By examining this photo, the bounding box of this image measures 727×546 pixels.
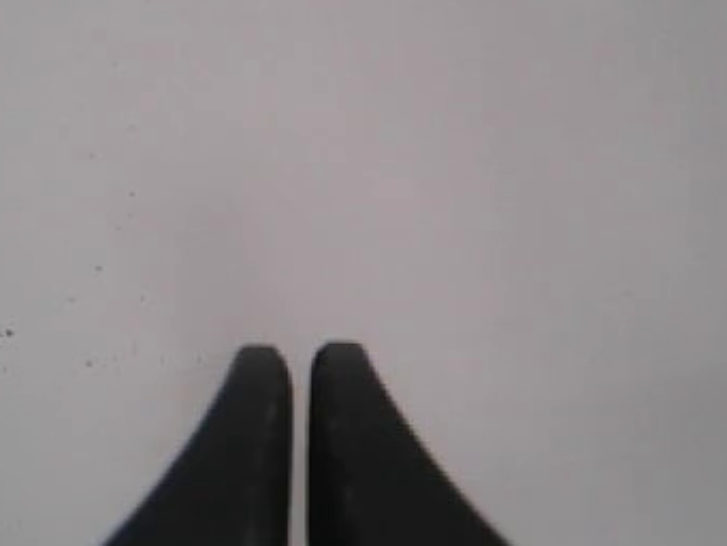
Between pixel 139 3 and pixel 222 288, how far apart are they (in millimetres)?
208

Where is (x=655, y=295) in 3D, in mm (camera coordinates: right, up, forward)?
(178, -12, 664)

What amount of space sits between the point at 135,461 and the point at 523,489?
0.913 ft

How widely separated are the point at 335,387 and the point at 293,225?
1.995 ft

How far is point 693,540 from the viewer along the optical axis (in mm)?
688

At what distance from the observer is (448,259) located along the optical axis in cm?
69.1

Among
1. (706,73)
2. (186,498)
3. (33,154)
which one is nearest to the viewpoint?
(186,498)

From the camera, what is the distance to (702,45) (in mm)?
628

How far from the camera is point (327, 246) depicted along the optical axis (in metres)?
0.710

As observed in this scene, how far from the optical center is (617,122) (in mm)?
648

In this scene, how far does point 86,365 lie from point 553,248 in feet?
1.148

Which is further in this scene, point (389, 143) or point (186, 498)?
point (389, 143)

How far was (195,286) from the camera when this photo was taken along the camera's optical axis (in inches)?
29.23

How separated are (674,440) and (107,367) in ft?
1.279

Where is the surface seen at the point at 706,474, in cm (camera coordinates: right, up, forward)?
(20.8, -12.0, 67.9)

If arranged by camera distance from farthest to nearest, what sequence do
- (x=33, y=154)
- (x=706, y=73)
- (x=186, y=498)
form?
(x=33, y=154) → (x=706, y=73) → (x=186, y=498)

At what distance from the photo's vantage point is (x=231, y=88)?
2.304 feet

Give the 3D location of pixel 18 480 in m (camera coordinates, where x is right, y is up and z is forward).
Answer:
(-0.262, -0.156, 0.814)

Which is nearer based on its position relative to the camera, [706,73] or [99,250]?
[706,73]

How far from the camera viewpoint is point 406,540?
0.080m

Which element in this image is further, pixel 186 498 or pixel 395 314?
pixel 395 314

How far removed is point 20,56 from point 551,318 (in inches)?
16.26

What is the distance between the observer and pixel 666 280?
661 mm
